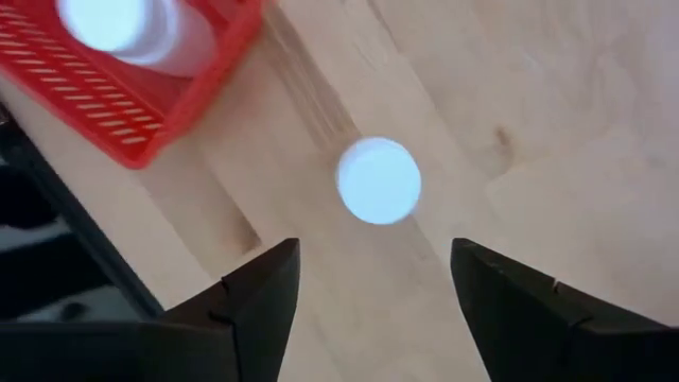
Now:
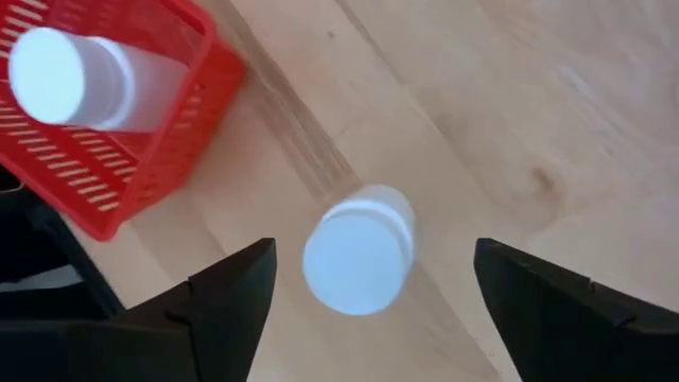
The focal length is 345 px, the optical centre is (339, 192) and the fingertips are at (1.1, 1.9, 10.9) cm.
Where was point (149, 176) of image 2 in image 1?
[185, 115]
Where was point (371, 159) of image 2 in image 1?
[371, 115]
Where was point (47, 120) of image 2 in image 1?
[95, 45]
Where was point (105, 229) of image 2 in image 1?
[139, 159]
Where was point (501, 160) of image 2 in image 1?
[473, 121]
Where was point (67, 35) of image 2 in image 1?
out of view
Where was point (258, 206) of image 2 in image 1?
[265, 154]
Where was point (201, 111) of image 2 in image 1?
[225, 60]
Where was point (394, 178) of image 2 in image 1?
[390, 132]
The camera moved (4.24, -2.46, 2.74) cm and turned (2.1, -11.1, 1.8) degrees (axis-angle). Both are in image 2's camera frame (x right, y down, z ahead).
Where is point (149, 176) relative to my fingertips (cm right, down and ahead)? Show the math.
In image 1: (185, 115)
Lens distortion: small
Without the rotation = (185, 115) rotated by (-2.1, 11.1, -1.8) degrees = (258, 136)
Disparity in x = 258 - 149 = 109 px
Pixels from centre = 258 - 339 = -81 px
Depth = (focal length · move right - pixels from centre · move ahead) / disparity = (345 · 4.24 - (-81) · 2.74) / 109 = (1462.8 - (-221.94)) / 109 = 1684.74 / 109 = 15.5 cm
Right of the camera = (x - centre x) · depth / focal length = (149 - 339) · 15.5 / 345 = -8.5 cm
Down from the camera = (y - centre y) · depth / focal length = (176 - 192) · 15.5 / 345 = -0.7 cm
Offset = (right, down, depth) - fingertips = (-8.5, -0.7, 15.5) - (1.1, 1.9, 10.9) = (-9.6, -2.6, 4.6) cm
Between the fingers? no
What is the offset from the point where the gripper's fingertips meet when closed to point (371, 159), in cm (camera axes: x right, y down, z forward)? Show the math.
In image 1: (371, 115)
Lens distortion: small
Without the rotation = (371, 115) rotated by (-2.1, 11.1, -1.8) degrees = (438, 124)
Disparity in x = 438 - 371 = 67 px
Pixels from centre = 438 - 339 = 99 px
Depth = (focal length · move right - pixels from centre · move ahead) / disparity = (345 · 4.24 - 99 · 2.74) / 67 = (1462.8 - 271.26) / 67 = 1191.54 / 67 = 17.8 cm
Right of the camera = (x - centre x) · depth / focal length = (371 - 339) · 17.8 / 345 = 1.7 cm
Down from the camera = (y - centre y) · depth / focal length = (159 - 192) · 17.8 / 345 = -1.7 cm
Offset = (right, down, depth) - fingertips = (1.7, -1.7, 17.8) - (1.1, 1.9, 10.9) = (0.6, -3.6, 6.9) cm
Between the fingers? no
